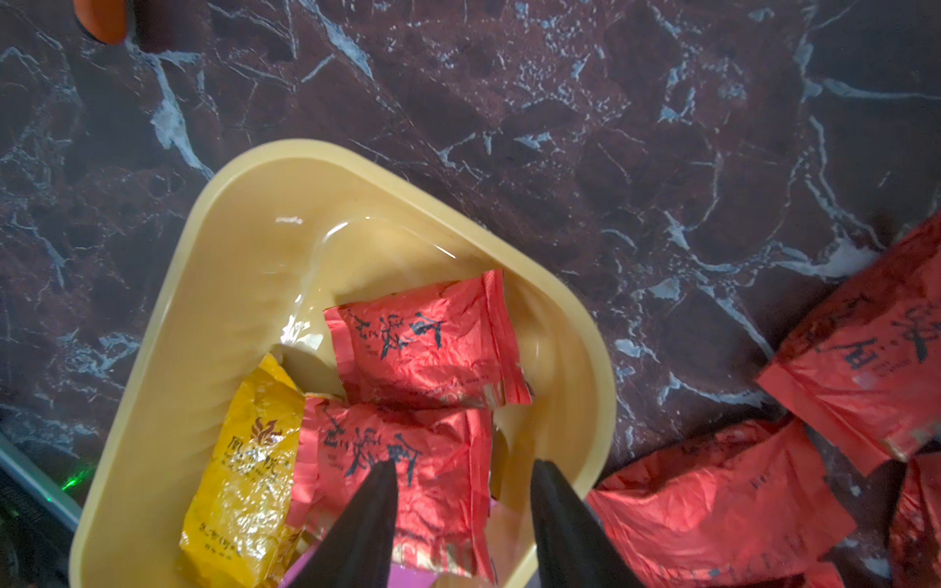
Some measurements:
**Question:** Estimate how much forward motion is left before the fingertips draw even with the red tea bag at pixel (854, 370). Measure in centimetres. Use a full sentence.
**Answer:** The approach depth from the fingertips to the red tea bag at pixel (854, 370) is about 4.3 cm.

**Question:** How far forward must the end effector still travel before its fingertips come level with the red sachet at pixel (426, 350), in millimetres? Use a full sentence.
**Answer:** Projected onto the approach axis, the distance from the fingertips to the red sachet at pixel (426, 350) comes to 54 mm.

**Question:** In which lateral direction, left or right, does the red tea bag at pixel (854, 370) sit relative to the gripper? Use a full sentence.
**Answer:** To center on the red tea bag at pixel (854, 370), the arm must translate right.

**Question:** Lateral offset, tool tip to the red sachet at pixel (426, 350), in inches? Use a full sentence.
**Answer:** Measured left/right from the fingertips, the red sachet at pixel (426, 350) sits 0.6 in to the left.

